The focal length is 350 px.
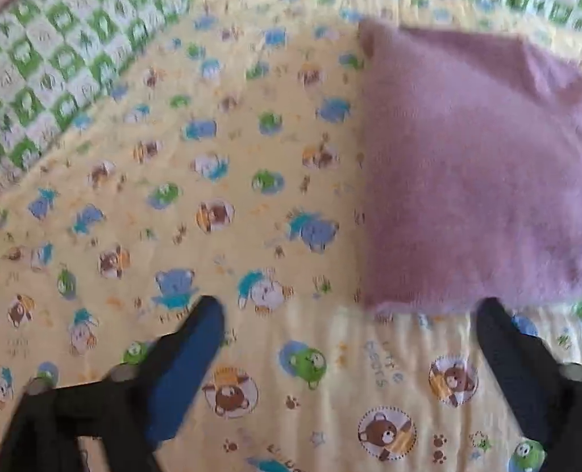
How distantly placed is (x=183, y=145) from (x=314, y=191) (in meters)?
0.136

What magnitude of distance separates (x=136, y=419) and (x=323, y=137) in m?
0.267

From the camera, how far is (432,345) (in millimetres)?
187

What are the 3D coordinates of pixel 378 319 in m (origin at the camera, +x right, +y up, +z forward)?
(0.051, -0.051, 0.202)

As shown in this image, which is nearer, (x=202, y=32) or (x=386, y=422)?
(x=386, y=422)

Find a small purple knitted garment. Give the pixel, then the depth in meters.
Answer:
(476,186), 0.184 meters

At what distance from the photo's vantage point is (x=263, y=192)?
268 mm

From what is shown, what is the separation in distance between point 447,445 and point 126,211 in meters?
0.281

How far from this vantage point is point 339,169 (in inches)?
10.70

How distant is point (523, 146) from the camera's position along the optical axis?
7.52 inches

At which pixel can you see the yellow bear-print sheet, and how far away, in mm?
[186,220], 260 mm

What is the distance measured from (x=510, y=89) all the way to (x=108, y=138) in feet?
1.295

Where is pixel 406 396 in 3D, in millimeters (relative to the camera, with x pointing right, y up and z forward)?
(60, -90, 172)

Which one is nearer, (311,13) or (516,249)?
(516,249)

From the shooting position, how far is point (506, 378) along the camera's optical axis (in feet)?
0.243

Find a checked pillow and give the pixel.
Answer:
[49,50]

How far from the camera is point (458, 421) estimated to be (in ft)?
0.515

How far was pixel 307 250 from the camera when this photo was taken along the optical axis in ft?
0.769

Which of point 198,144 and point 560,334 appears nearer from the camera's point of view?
point 560,334

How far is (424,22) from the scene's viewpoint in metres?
0.358
